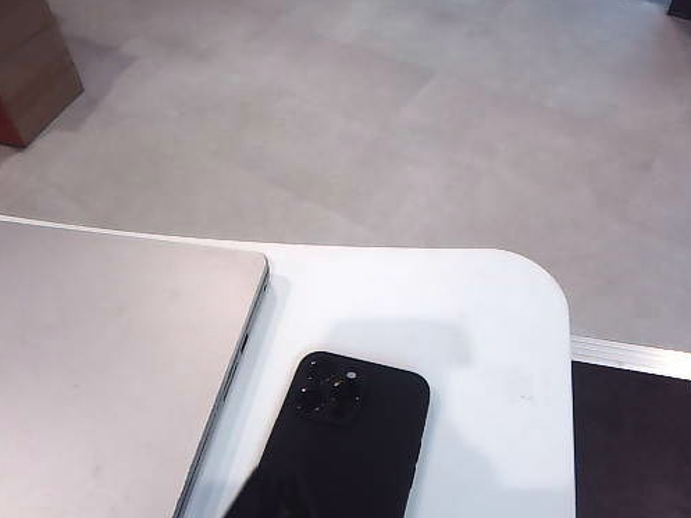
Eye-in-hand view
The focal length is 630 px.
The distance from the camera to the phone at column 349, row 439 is 35 cm.
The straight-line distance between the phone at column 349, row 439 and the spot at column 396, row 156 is 130 cm.
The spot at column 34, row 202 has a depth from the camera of 154 cm.
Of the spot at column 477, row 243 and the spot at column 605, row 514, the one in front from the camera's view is the spot at column 605, row 514.
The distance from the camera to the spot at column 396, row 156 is 159 cm.
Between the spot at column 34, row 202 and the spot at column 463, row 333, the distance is 142 cm.
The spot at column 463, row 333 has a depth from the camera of 40 cm.
